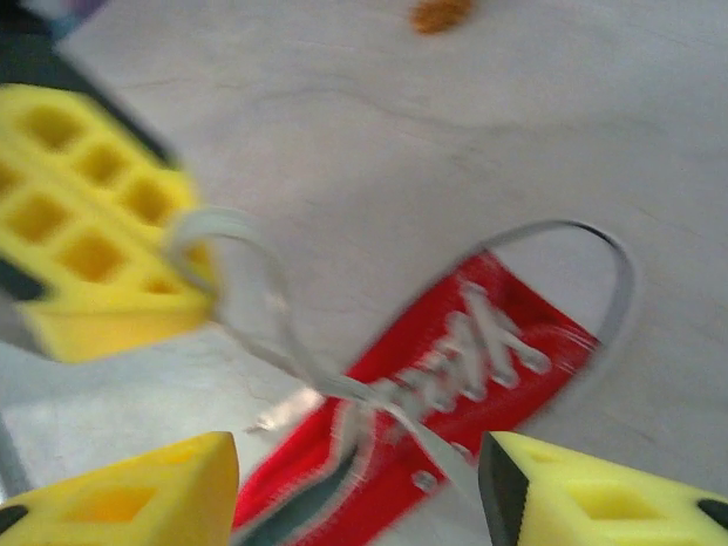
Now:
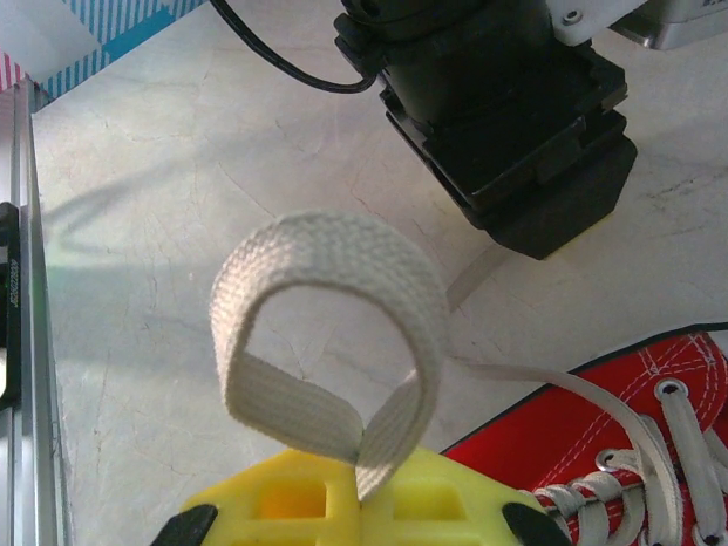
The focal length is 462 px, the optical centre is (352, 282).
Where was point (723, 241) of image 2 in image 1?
[505, 181]
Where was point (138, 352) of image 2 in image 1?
[80, 380]
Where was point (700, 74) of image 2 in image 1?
[473, 59]
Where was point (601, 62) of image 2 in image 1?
moved
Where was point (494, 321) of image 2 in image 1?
[362, 277]
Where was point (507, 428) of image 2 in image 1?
[378, 348]
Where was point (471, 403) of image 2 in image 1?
[358, 341]
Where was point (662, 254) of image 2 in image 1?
[468, 199]
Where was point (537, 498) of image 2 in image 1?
[393, 381]
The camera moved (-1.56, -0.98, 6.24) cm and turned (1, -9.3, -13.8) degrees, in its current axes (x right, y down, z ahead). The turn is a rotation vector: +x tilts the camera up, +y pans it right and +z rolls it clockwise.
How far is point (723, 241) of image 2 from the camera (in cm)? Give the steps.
Same point in image 1: (505, 181)
Lens distortion: small
Without the rotation = (505, 181) rotated by (-1, 9.3, 13.8) degrees = (613, 234)
Parallax in x = 613 − 723 = -110 px
Pixels from centre = 613 − 352 = 261 px
Depth = (focal length × move right − pixels from centre × move ahead) ÷ parallax = (462 × (-1.56) − 261 × 6.24) ÷ (-110) = (-720.72 − 1628.64) ÷ (-110) = -2349.36 ÷ (-110) = 21.4 cm
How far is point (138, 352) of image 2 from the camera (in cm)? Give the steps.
Same point in image 1: (80, 380)
Lens distortion: small
Without the rotation = (80, 380) rotated by (-1, 9.3, 13.8) degrees = (157, 326)
Parallax in y = 326 − 352 = -26 px
Pixels from centre = 326 − 282 = 44 px
Depth = (focal length × move down − pixels from centre × move ahead) ÷ parallax = (462 × (-0.98) − 44 × 6.24) ÷ (-26) = (-452.76 − 274.56) ÷ (-26) = -727.32 ÷ (-26) = 28.0 cm
